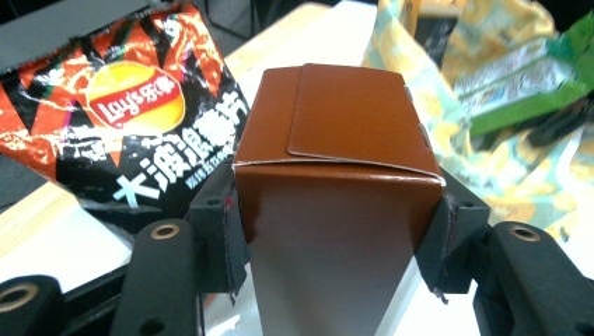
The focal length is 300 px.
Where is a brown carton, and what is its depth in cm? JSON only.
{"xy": [339, 178], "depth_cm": 7.7}
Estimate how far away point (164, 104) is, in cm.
19.8
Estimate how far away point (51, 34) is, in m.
1.364
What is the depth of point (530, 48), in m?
0.301
